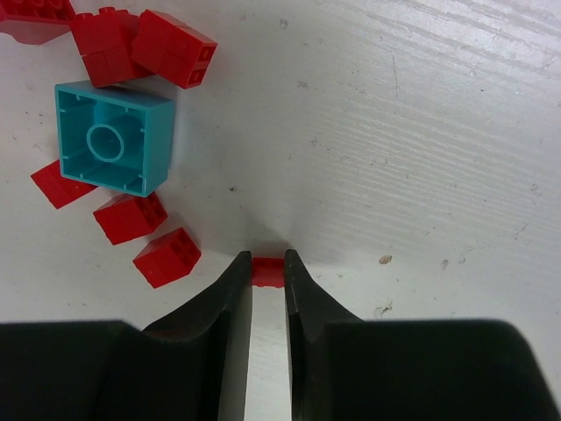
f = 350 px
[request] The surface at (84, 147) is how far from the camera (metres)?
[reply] It's about 0.121 metres away.
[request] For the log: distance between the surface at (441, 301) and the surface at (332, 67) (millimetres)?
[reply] I'd say 109 millimetres.
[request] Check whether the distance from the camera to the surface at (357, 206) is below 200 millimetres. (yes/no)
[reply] yes
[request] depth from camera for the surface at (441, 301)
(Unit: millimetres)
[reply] About 152 millimetres.
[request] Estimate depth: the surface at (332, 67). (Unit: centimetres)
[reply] Its depth is about 11.6 centimetres.
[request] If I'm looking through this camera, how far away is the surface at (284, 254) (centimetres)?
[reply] It's about 13.9 centimetres away.
